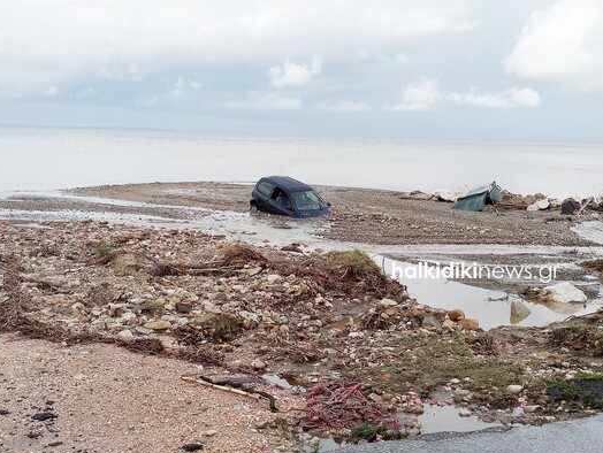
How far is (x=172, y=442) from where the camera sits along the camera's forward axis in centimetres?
596

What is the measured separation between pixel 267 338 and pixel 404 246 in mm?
10861

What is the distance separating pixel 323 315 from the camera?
11.1 meters

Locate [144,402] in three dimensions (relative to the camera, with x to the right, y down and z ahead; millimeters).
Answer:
(-1731, 1947, 6801)

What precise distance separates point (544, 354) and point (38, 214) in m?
21.6

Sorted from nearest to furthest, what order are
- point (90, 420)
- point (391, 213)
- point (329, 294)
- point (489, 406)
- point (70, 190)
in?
point (90, 420)
point (489, 406)
point (329, 294)
point (391, 213)
point (70, 190)

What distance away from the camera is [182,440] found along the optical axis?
6.00m

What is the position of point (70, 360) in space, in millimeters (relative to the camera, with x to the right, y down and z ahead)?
(-2938, 1707, 7856)

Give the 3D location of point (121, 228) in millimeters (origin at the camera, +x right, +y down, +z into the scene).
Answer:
(-5866, 57, 20059)

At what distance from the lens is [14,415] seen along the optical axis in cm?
624

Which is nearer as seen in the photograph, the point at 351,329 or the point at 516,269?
the point at 351,329

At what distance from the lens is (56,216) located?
81.3 feet

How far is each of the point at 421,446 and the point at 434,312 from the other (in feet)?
17.6

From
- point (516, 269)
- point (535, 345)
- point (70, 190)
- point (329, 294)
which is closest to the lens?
point (535, 345)

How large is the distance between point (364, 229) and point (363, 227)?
537 millimetres

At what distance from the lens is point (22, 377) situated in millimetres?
7177

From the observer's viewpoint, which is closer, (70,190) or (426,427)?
(426,427)

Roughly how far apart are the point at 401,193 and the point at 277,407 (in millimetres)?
33191

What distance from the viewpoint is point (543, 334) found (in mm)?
10602

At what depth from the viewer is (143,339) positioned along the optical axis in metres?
8.87

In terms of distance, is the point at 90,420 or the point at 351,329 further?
the point at 351,329

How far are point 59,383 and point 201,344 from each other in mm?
2508

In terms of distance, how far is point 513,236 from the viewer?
22.2m
